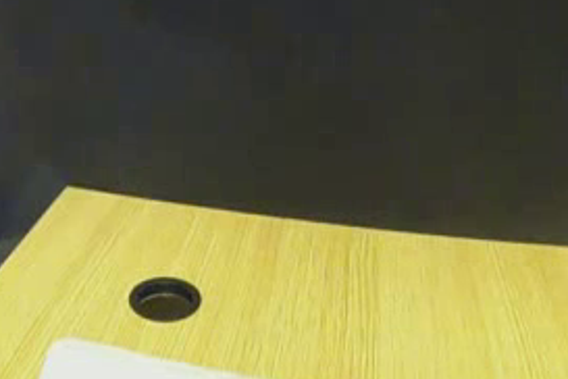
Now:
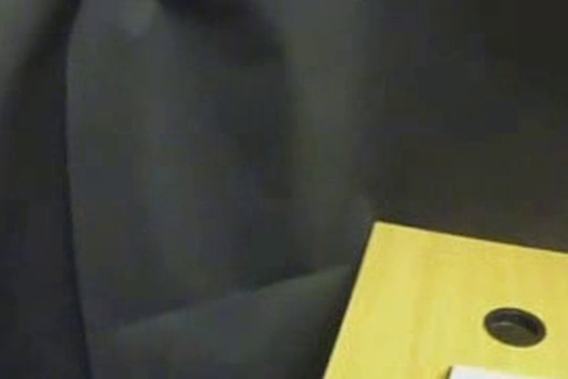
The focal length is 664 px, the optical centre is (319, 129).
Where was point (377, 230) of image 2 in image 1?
[64, 195]
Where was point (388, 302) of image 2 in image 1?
[36, 272]
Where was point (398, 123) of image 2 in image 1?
[34, 82]
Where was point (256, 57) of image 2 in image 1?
out of view
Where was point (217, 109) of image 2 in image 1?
out of view
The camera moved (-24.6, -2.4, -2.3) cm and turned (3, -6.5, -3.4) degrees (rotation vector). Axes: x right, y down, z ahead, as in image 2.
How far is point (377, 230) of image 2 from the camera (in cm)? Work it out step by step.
Same point in image 1: (64, 195)
Lens distortion: too large to triangulate
Depth by eye ≈ 62.4 cm
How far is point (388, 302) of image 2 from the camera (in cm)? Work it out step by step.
Same point in image 1: (36, 272)
Lens distortion: too large to triangulate
Depth by eye ≈ 55.3 cm
